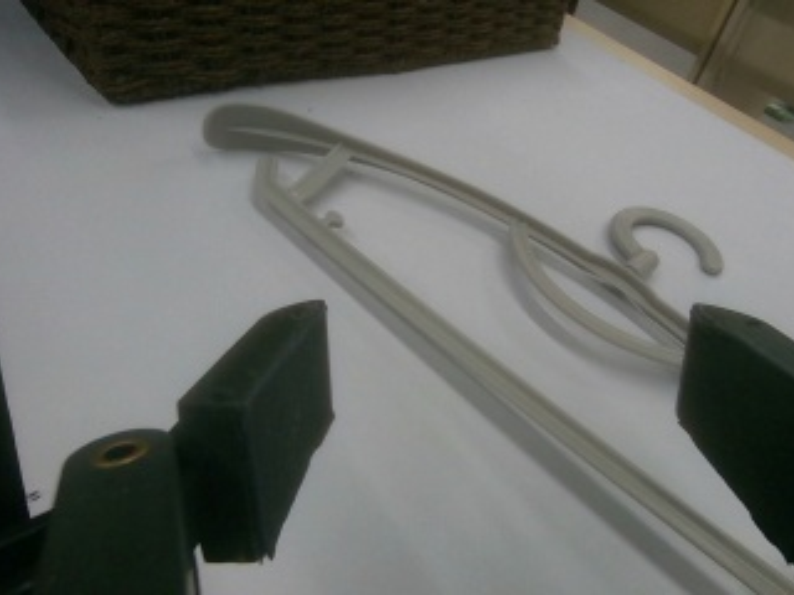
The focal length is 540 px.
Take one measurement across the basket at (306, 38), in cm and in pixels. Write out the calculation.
True size ≈ 35.1 cm
Edges: (60, 52), (537, 52)
Size in the image = 537 - 60 = 477 px
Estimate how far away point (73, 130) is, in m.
0.278
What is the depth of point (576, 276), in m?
0.268
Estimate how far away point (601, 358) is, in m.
0.233
